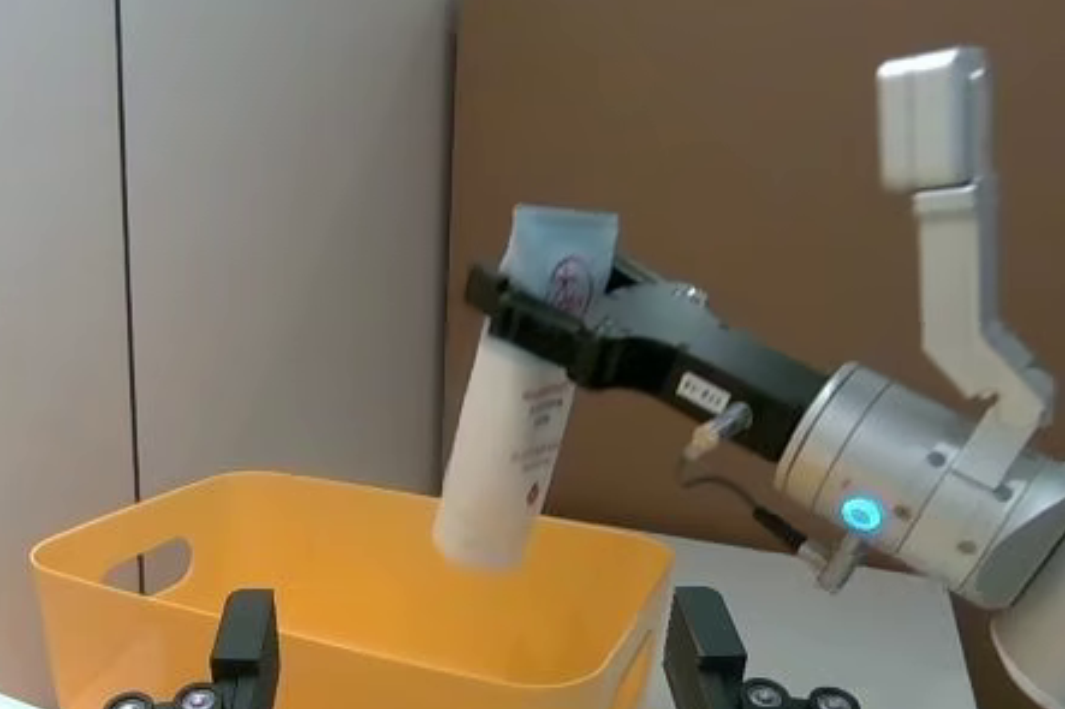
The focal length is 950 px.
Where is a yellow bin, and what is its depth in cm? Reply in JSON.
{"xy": [441, 688], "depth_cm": 37.2}
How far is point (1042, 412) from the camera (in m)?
0.306
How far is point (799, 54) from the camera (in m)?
0.766
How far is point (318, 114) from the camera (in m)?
0.718
